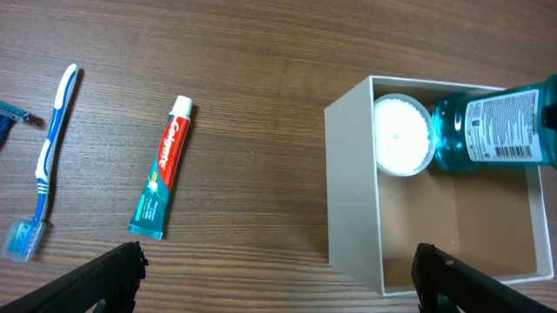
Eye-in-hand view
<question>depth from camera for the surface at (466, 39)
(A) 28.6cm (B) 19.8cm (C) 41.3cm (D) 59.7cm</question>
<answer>(C)</answer>
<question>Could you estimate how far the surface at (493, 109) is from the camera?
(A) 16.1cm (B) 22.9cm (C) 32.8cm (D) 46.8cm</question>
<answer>(B)</answer>
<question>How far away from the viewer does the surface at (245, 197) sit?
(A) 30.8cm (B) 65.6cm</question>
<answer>(A)</answer>
